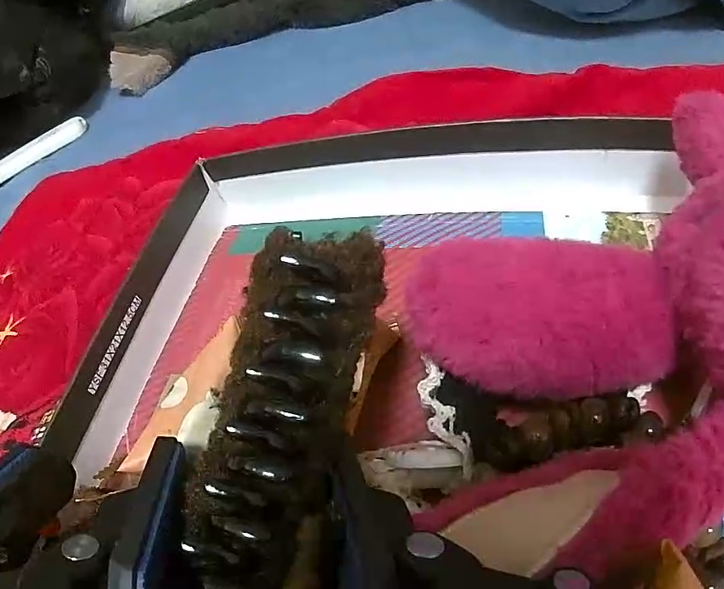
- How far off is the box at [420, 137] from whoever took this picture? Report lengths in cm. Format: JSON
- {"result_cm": 20.8}
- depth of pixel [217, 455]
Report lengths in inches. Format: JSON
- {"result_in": 3.7}
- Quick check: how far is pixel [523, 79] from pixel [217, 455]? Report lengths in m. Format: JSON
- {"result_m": 0.264}
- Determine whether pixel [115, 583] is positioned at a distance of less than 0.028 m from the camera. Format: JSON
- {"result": false}
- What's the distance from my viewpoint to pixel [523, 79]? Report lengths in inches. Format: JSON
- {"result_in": 10.4}
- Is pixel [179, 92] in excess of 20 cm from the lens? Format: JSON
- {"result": true}
